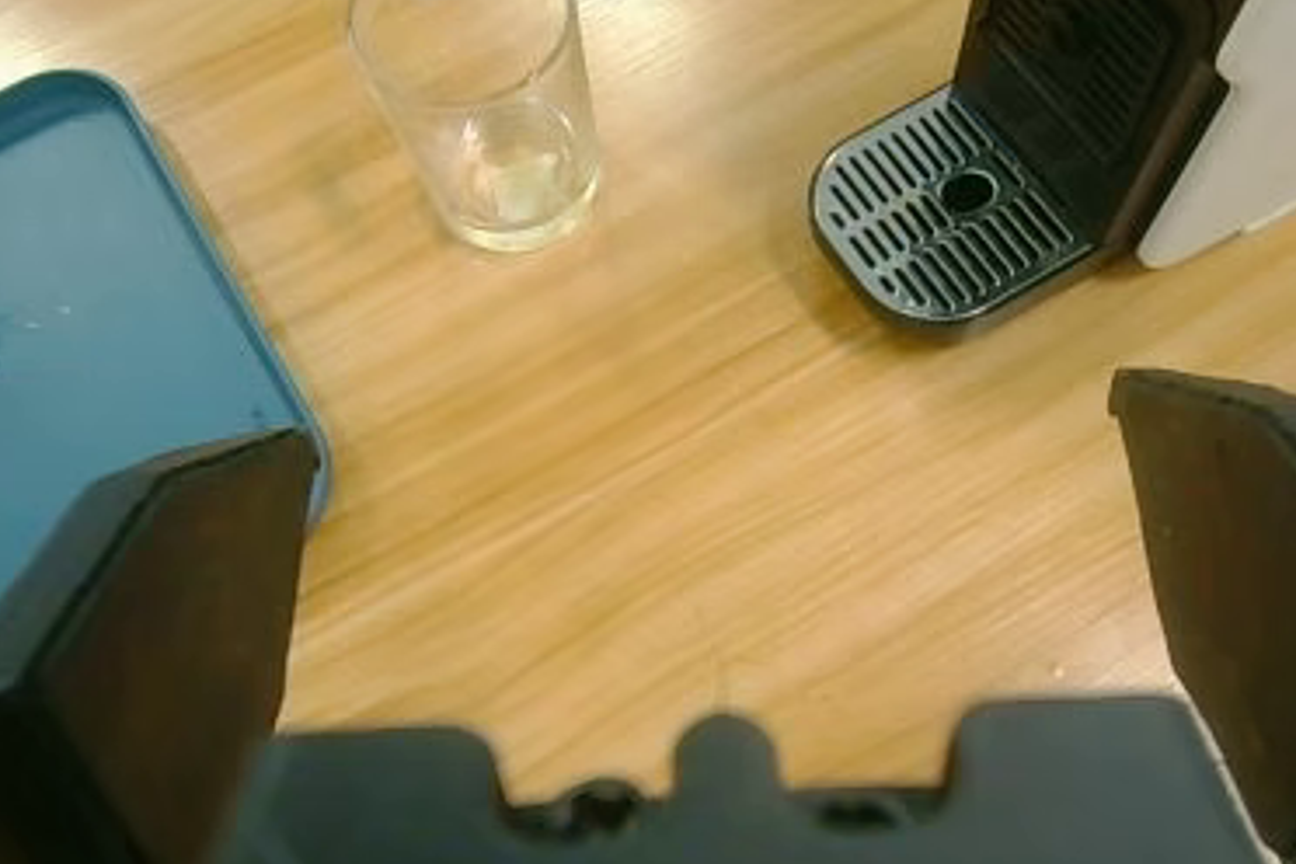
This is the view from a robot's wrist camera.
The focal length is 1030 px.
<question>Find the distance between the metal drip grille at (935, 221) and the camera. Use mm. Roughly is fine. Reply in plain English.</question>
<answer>356 millimetres or so.</answer>
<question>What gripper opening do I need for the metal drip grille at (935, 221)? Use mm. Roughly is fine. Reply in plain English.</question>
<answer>70 millimetres</answer>
